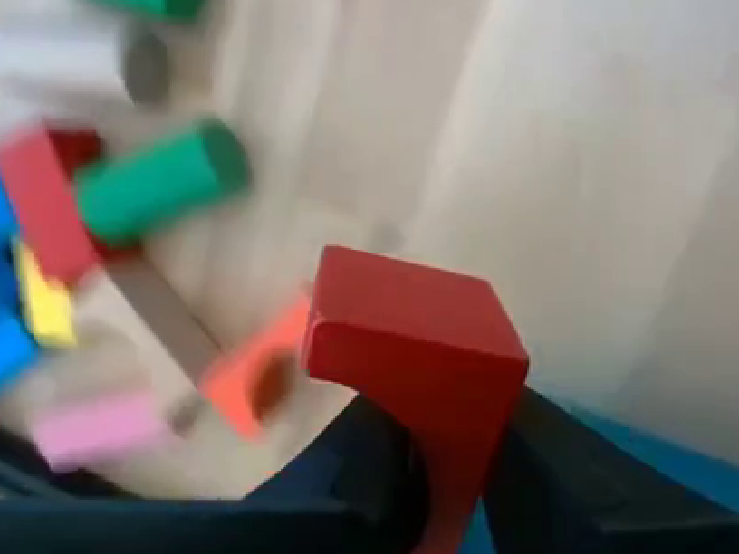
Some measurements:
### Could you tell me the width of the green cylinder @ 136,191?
~2.7 centimetres

